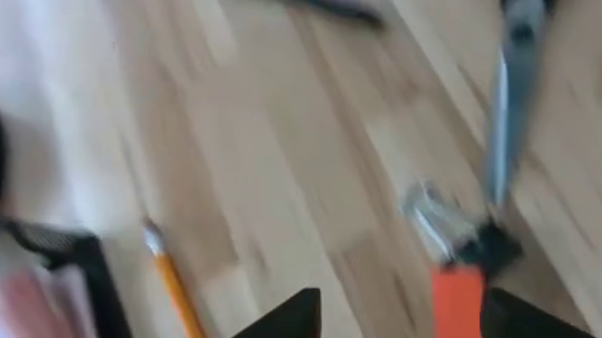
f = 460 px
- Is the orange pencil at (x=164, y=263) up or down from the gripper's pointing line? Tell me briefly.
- It's down in the gripper's frame.
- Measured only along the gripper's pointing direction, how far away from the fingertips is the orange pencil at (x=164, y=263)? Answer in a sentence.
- To be level with the orange pencil at (x=164, y=263), the gripper must still advance 13.0cm.
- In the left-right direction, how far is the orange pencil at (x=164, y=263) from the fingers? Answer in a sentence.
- To be in line with the orange pencil at (x=164, y=263), the fingertips should slide 12.1cm to the left.
